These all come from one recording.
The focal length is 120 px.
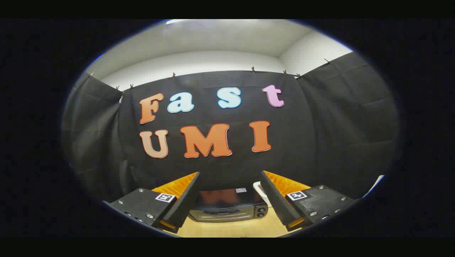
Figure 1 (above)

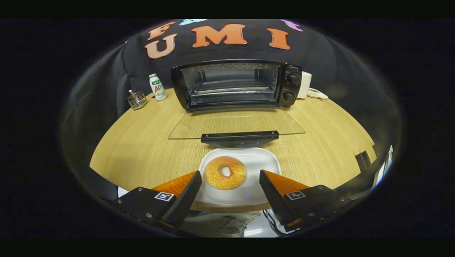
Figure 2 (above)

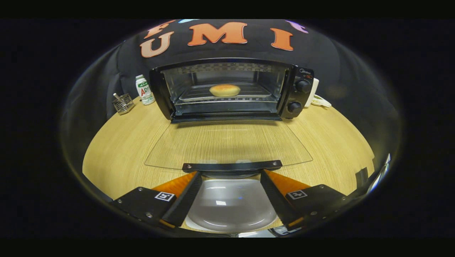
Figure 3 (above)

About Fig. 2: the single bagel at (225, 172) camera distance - 0.182 metres.
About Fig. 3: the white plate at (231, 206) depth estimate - 0.137 metres.
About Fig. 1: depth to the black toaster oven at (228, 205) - 0.452 metres.
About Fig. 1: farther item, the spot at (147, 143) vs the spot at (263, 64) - The spot at (263, 64).
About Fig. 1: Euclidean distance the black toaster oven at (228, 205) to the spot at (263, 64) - 2.218 metres.
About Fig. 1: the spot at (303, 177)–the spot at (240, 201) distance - 0.923 metres.
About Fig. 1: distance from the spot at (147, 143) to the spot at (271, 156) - 1.161 metres.
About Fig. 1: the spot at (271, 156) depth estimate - 0.986 metres.
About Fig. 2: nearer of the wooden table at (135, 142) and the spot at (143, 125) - The wooden table at (135, 142).
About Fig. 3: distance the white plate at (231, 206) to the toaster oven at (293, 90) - 0.277 metres.
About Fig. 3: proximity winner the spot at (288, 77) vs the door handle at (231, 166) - The door handle at (231, 166).
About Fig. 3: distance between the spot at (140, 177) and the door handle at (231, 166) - 0.188 metres.
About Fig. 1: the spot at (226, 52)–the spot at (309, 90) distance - 1.568 metres.
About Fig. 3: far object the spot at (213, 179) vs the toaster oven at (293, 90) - The toaster oven at (293, 90).
